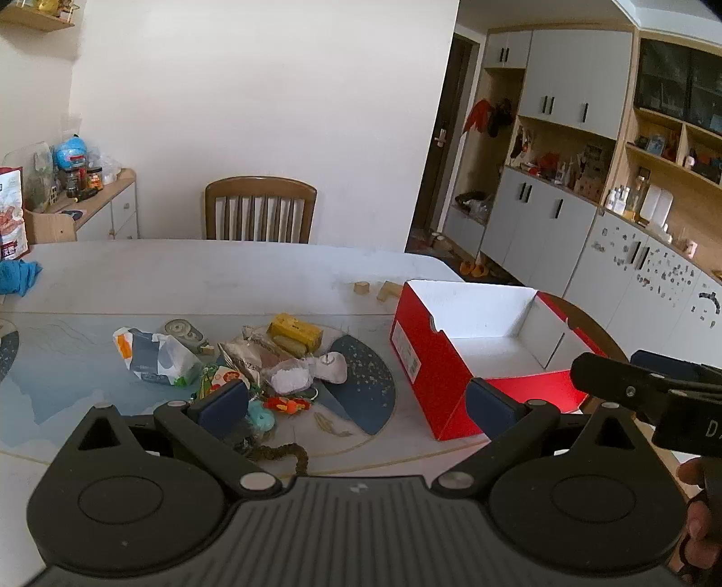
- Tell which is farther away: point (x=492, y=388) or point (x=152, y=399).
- Point (x=152, y=399), by depth.
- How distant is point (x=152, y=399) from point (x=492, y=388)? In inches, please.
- roughly 15.3 inches
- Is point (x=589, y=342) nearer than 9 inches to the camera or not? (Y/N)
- N
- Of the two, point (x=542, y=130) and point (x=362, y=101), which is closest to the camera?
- Point (x=362, y=101) is nearer.
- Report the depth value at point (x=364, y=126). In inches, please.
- About 52.6 inches from the camera.
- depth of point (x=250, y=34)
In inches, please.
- It's roughly 38.5 inches from the lens.
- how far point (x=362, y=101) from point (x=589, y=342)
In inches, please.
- Approximately 50.5 inches.
